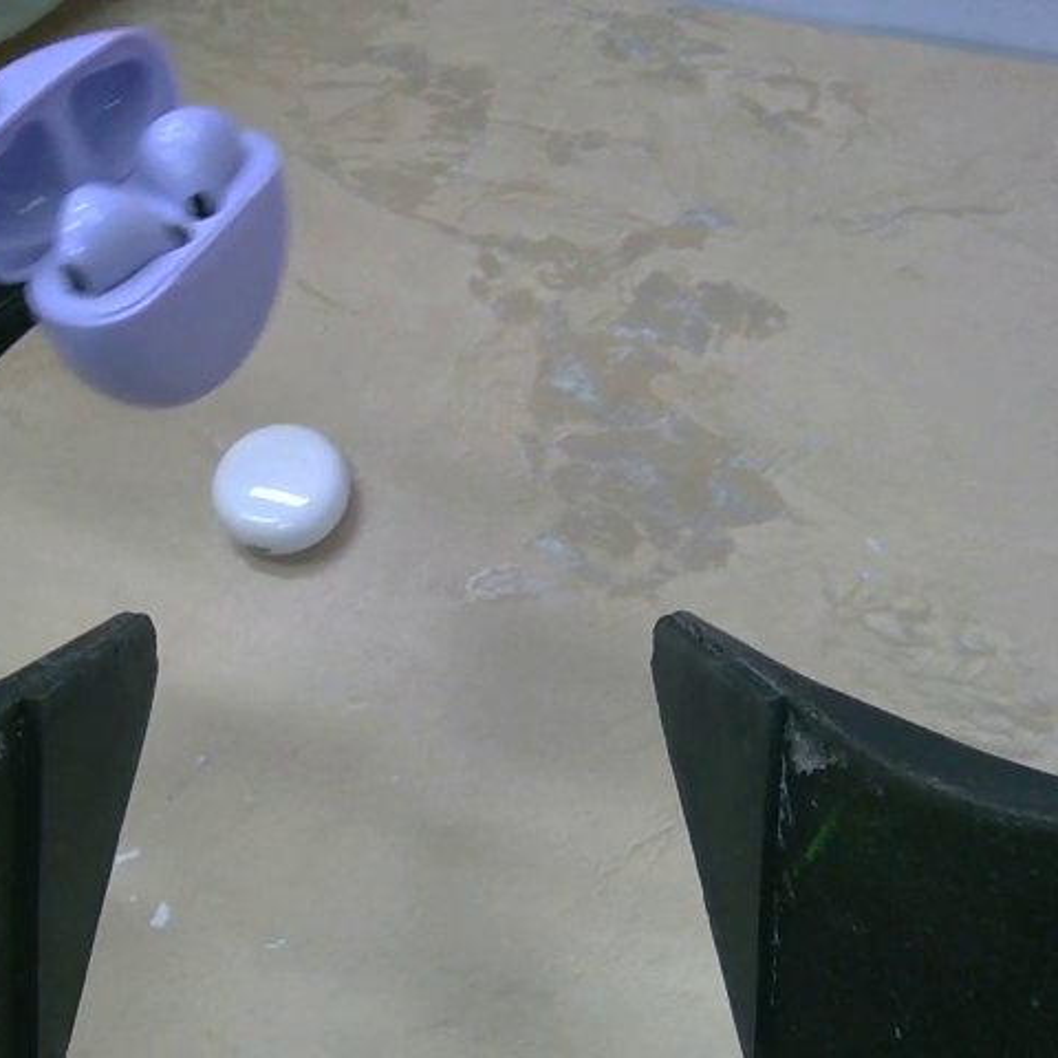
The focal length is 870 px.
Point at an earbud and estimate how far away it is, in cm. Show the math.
Position in the image: (190, 148)
Endpoints: (155, 122), (229, 181)
Size in pixels = √((229 - 155)² + (181 - 122)²) = 95 px
True size ≈ 1.4 cm
Depth = focal length × true size / size in pixels = 870 × 1.4 / 95 = 12.8 cm
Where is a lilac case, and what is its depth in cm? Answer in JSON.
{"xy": [162, 340], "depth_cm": 12.5}
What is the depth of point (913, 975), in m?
0.07
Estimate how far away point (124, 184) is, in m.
0.13
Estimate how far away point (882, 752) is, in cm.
8.5
